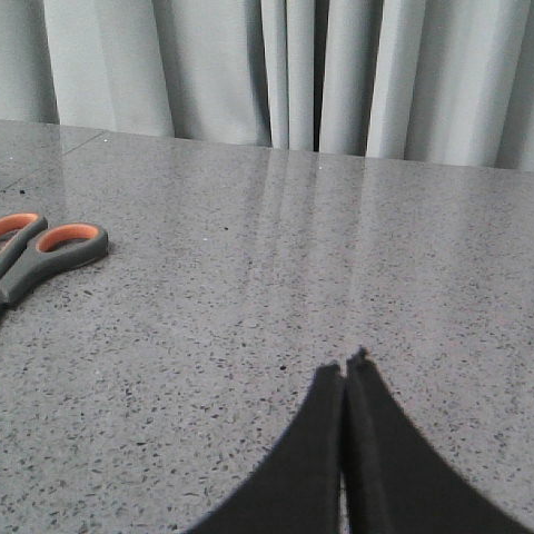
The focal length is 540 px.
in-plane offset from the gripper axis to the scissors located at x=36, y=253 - 0.18 meters left; 0.04 meters down
